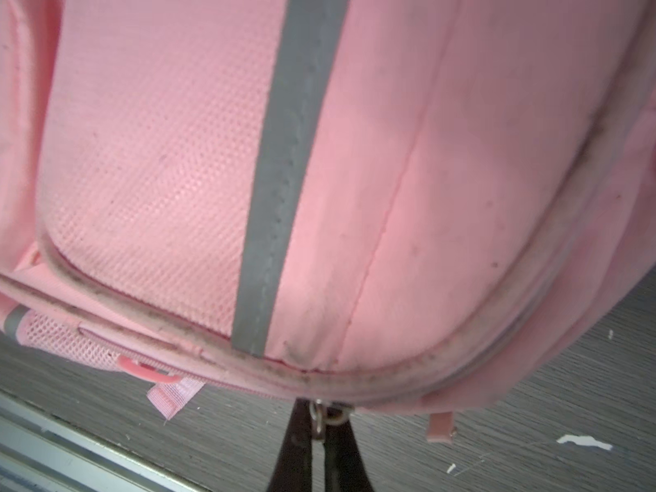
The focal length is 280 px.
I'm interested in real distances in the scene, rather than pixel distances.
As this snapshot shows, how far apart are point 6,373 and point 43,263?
0.842 ft

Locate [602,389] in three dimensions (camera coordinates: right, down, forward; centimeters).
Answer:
(18.4, 9.0, 18.8)

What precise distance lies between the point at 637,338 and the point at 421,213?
0.749 feet

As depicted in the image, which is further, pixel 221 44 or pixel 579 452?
pixel 579 452

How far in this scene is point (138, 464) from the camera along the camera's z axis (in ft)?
0.73

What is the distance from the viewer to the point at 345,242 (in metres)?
0.06

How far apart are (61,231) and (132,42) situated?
2.09 inches

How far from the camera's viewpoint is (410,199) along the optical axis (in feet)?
0.20

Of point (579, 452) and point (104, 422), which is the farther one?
point (104, 422)

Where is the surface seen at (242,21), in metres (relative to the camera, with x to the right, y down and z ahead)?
(-0.018, -0.045, 0.058)

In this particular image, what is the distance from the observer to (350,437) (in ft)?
0.22

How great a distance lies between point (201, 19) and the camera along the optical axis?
2.40 inches

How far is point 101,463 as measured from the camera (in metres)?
0.22

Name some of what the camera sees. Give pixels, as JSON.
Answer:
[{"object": "metal zipper ring", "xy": [326, 415]}]

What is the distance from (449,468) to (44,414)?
0.33 metres

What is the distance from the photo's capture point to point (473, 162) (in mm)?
59

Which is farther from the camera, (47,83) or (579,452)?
(579,452)

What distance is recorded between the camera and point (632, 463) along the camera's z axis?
0.19m
